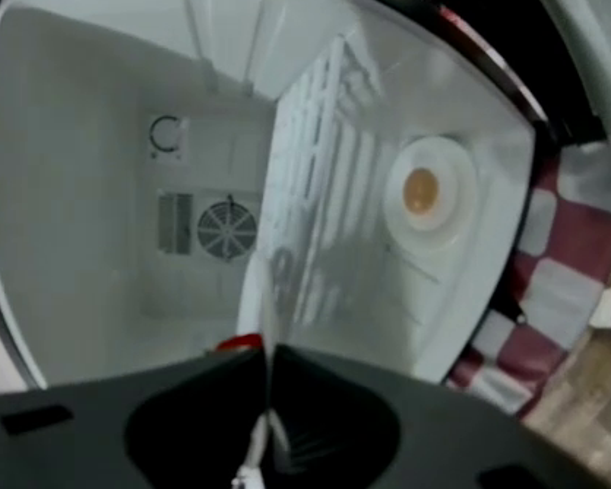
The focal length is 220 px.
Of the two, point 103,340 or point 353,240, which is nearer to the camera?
point 103,340

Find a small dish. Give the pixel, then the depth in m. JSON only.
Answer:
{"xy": [450, 197], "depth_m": 0.239}

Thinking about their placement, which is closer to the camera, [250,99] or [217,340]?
[250,99]

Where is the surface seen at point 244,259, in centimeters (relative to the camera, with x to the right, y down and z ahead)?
(-8.6, 2.1, 30.5)

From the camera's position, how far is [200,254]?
0.287m

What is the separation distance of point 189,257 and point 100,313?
139 millimetres

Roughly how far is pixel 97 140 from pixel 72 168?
4.3cm

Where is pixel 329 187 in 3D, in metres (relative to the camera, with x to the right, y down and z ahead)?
(0.036, -0.083, 0.318)

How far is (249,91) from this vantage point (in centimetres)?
19.9

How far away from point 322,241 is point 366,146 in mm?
158

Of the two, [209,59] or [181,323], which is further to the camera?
[181,323]

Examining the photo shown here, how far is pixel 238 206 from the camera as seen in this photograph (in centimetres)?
27.5

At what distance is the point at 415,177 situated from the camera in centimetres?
25.8

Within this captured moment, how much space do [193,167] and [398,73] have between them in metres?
0.240

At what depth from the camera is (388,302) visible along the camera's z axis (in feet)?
1.094

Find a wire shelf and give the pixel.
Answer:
(304, 181)

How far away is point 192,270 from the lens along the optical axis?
0.291 m

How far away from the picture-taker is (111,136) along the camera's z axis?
15.3cm

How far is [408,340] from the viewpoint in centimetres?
28.6
